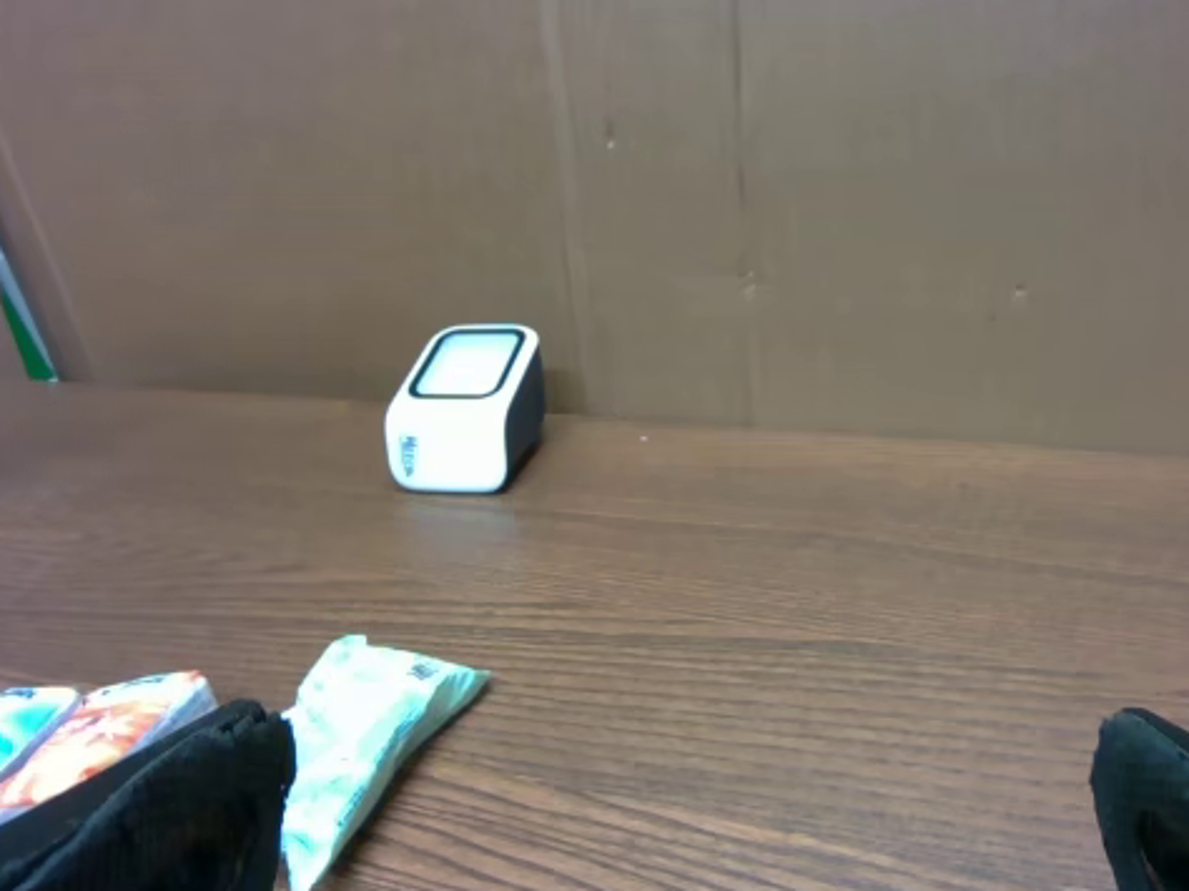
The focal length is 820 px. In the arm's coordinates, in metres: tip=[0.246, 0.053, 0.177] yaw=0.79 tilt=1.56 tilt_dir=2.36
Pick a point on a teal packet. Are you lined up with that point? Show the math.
Teal packet: pixel (382, 693)
Going straight down, the gripper lands: below the image
Error right in the image ≈ -0.148 m
Error up in the image ≈ 0.198 m
Image right, in the arm's axes = (cos(yaw), sin(yaw)) = (cos(0.79), sin(0.79)) = (0.704, 0.710)
Image up, in the arm's axes = (-sin(yaw), cos(yaw)) = (-0.710, 0.704)
Move = error right · image right + error up · image up = -0.148 · (0.704, 0.710) + 0.198 · (-0.710, 0.704) = (-0.245, 0.034) m
Target = tip + move = (0.246, 0.053) + (-0.245, 0.034) = (0.001, 0.087) m
Distance to move = √((-0.245)² + 0.034²) = 0.247 m
Lined up (within 0.02 m)? 0.247 ≥ 0.02, so no
